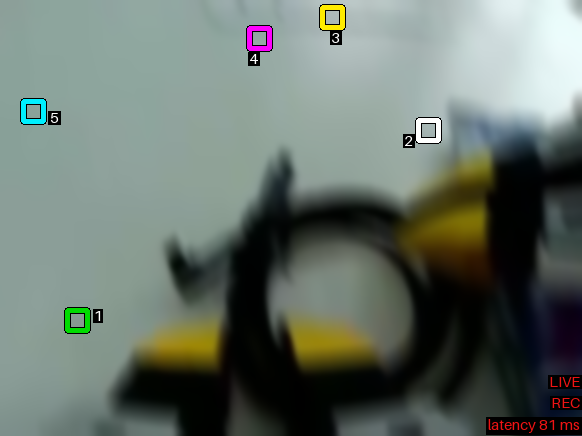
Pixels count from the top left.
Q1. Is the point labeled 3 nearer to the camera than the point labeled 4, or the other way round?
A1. the point labeled 4

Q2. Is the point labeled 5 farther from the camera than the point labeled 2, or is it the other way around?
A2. the point labeled 2

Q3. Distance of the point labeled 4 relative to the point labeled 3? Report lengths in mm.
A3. 93 millimetres

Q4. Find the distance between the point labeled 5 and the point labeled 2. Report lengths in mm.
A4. 257 millimetres

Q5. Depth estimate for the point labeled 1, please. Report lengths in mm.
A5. 120 millimetres

